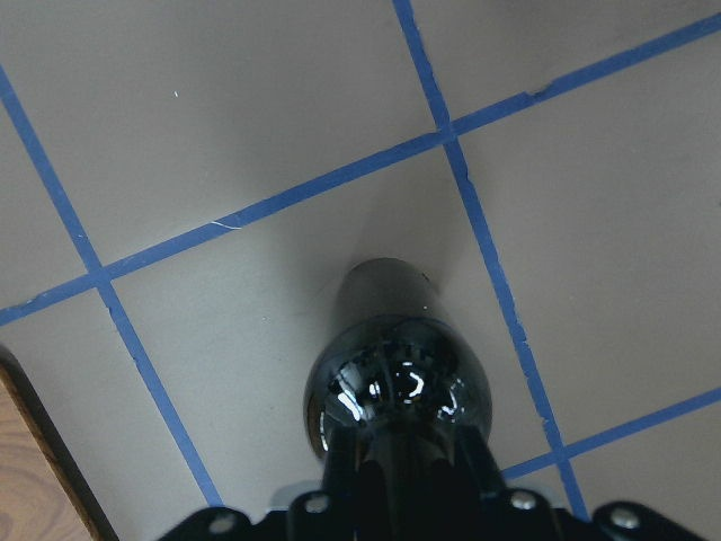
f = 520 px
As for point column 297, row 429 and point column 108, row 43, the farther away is point column 297, row 429.
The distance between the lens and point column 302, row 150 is 0.326 m.
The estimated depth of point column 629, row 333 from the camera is 0.357 m.
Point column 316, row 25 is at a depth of 0.312 m.
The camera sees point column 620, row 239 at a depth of 0.344 m.
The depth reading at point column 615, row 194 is 0.337 m.
